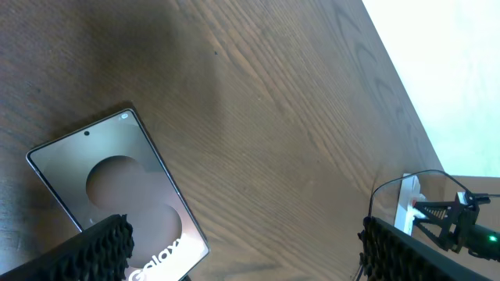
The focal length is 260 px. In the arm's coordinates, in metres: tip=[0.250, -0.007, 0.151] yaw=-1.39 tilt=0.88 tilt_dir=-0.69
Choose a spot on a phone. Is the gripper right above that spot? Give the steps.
Phone: pixel (99, 167)
Going straight down, the gripper lands at: (122, 189)
Gap right in the image ≈ -0.018 m
Gap up in the image ≈ 0.019 m
Image right, in the arm's axes = (cos(yaw), sin(yaw)) = (cos(-1.39), sin(-1.39)) = (0.180, -0.984)
Image up, in the arm's axes = (-sin(yaw), cos(yaw)) = (0.984, 0.180)
Move = gap right · image right + gap up · image up = -0.018 · (0.180, -0.984) + 0.019 · (0.984, 0.180) = (0.015, 0.021) m
New position = tip + move = (0.250, -0.007) + (0.015, 0.021) = (0.265, 0.014) m
Length of the move = √(0.015² + 0.021²) = 0.026 m
Lined up (within 0.02 m)? 0.026 ≥ 0.02, so no
